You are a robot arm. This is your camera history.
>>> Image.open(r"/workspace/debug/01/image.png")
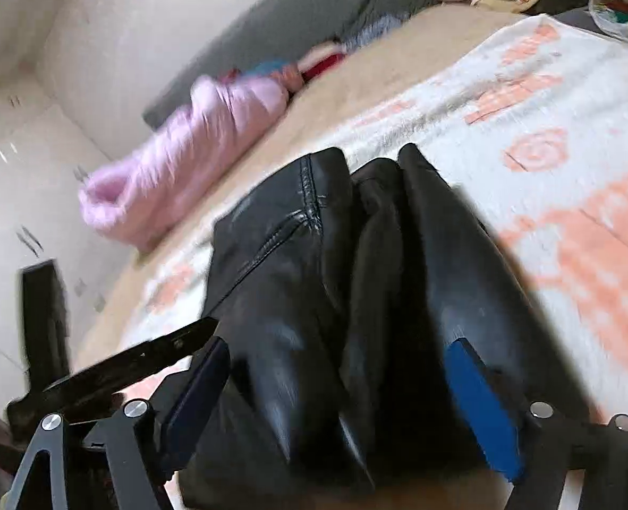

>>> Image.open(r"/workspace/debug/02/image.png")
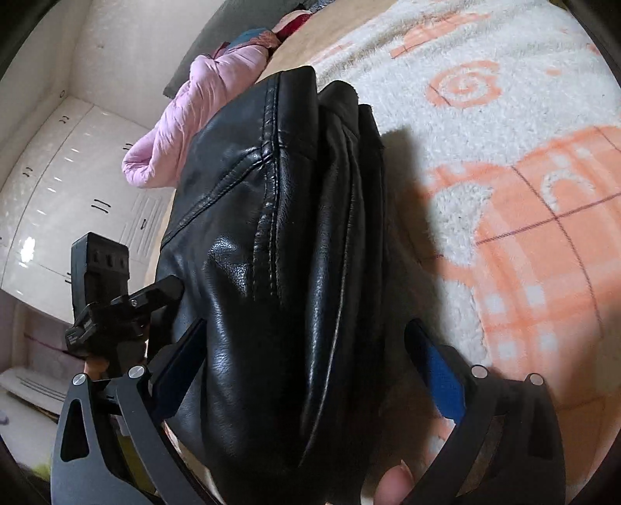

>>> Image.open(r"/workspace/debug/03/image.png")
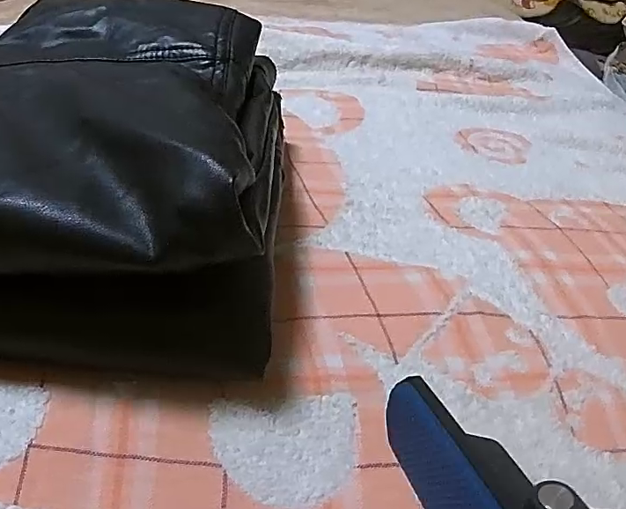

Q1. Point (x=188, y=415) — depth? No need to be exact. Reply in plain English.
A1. Estimated at 21 cm.

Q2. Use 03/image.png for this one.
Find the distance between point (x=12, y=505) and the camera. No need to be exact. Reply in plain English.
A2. It's about 16 cm away.

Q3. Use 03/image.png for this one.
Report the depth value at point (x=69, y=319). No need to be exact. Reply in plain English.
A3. I'd say 20 cm.

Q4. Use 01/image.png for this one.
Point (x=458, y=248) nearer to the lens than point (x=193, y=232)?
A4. Yes.

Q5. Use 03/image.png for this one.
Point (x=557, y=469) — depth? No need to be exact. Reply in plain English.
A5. Looks like 20 cm.

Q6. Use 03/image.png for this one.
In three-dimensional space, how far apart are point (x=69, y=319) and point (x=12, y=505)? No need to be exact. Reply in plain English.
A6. I'd say 8 cm.

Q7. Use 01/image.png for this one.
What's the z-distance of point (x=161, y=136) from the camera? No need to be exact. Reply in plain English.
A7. The depth is 105 cm.

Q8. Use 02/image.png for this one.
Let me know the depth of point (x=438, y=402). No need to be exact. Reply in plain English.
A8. About 7 cm.

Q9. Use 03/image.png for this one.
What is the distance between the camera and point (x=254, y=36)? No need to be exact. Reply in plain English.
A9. 32 cm from the camera.

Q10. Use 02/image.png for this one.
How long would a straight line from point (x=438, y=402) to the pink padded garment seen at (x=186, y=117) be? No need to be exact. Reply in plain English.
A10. Roughly 113 cm in a straight line.

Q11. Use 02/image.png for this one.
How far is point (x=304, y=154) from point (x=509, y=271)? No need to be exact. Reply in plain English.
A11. It's about 11 cm.

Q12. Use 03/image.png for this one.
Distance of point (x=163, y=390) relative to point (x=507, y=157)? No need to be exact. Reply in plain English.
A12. Roughly 33 cm.

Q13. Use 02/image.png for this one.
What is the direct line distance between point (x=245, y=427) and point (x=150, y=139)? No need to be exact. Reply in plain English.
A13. The distance is about 140 cm.

